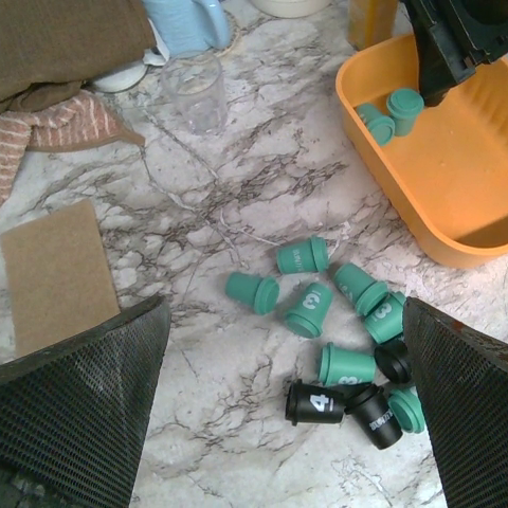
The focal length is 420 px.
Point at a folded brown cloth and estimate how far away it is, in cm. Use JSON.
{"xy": [44, 54], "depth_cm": 41.5}
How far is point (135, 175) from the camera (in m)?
0.46
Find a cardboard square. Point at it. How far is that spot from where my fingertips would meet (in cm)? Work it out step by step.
Where the fingertips would meet: pixel (271, 305), depth ≈ 15.0 cm
Cardboard square: pixel (56, 270), depth ≈ 41.5 cm
Ahead = object depth − fingertip depth = 41.5 − 15.0 = 26.5 cm
Right of the fingertips ≈ -22.8 cm
Down from the fingertips ≈ -0.3 cm
Total distance = √(ahead² + right² + down²) = √(26.5² + (-22.8)² + (-0.3)²) = 35.0 cm
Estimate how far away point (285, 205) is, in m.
0.43
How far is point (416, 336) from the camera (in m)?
0.14
